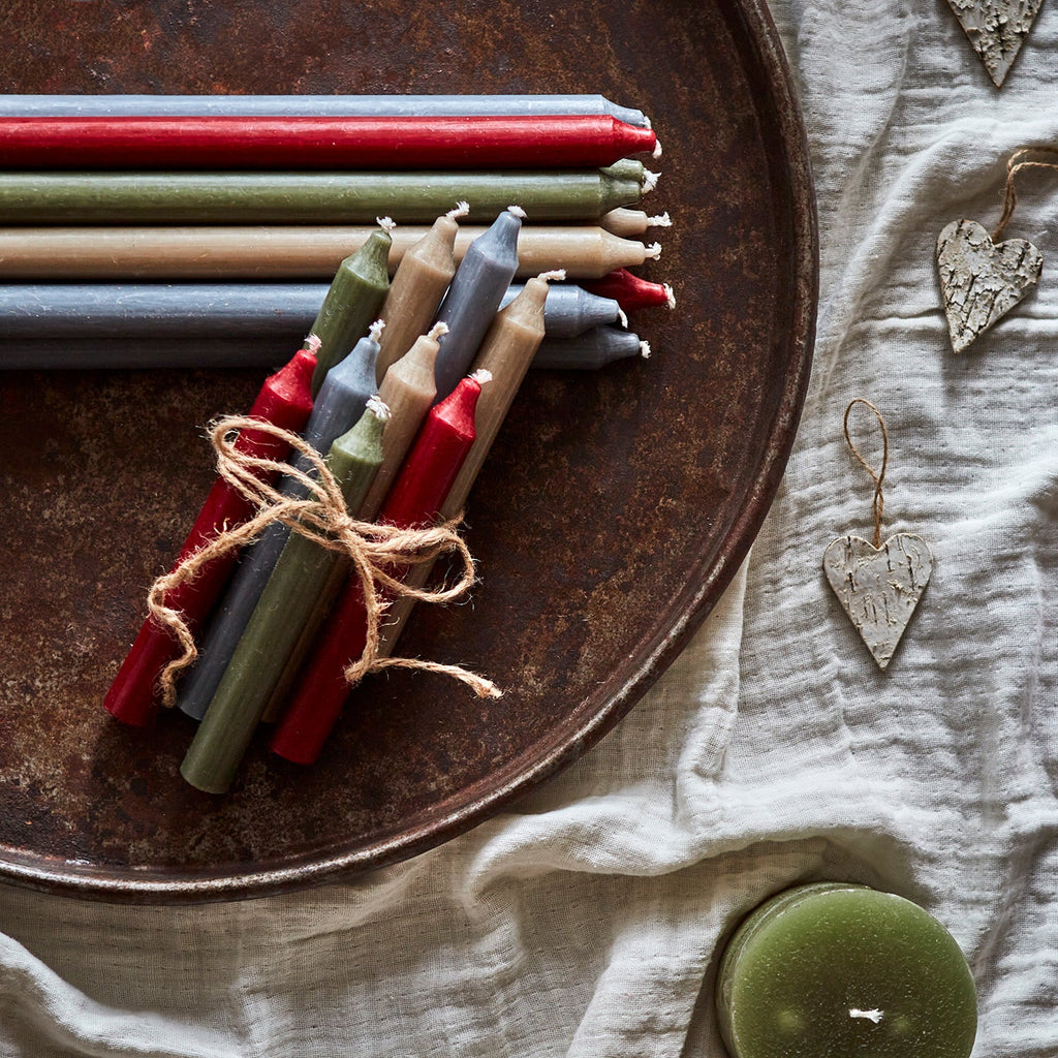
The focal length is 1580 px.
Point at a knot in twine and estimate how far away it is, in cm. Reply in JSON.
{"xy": [328, 533], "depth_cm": 63.4}
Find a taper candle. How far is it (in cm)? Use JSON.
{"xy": [396, 441], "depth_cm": 64.0}
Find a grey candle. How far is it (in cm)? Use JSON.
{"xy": [270, 545], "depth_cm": 64.9}
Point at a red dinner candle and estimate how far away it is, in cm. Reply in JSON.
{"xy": [351, 609], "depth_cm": 65.7}
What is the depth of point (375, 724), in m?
0.694
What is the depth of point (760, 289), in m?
0.706
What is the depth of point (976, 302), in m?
0.748
